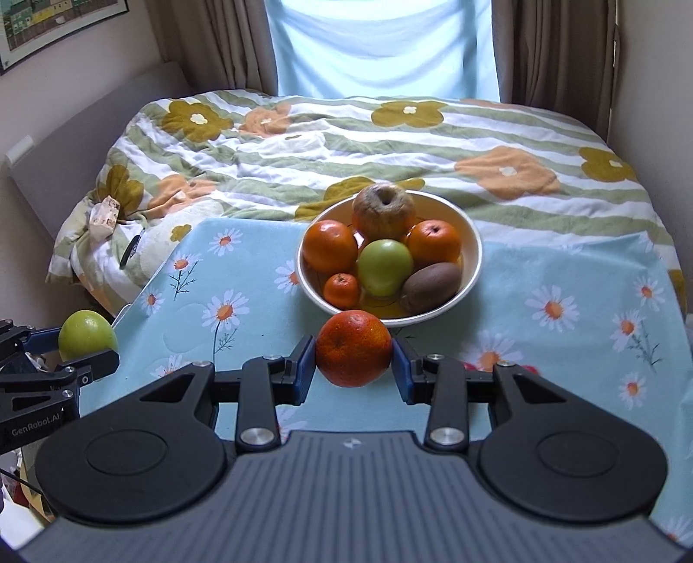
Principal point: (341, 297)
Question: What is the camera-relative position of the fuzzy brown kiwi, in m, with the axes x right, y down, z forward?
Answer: (0.071, 0.014, 0.280)

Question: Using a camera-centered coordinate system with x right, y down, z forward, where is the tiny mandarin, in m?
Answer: (-0.008, 0.023, 0.303)

